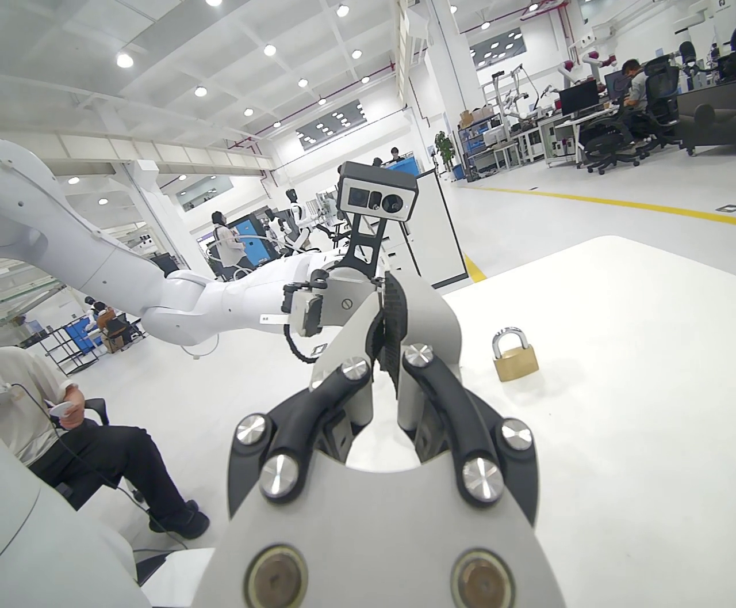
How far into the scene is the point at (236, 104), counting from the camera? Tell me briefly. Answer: About 16.6 feet from the camera.
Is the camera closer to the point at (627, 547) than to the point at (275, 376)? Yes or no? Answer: yes
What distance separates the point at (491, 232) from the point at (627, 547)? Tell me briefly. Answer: Approximately 10.5 feet.
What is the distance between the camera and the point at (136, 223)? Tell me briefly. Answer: The depth is 18.5 feet.
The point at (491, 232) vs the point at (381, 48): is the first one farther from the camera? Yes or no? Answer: no
